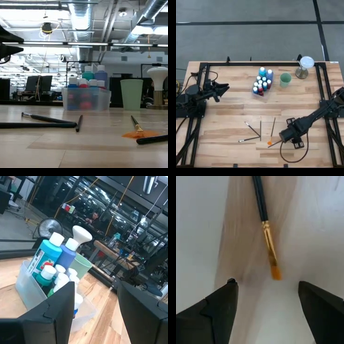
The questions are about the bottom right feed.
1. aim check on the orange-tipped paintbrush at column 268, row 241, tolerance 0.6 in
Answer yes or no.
No
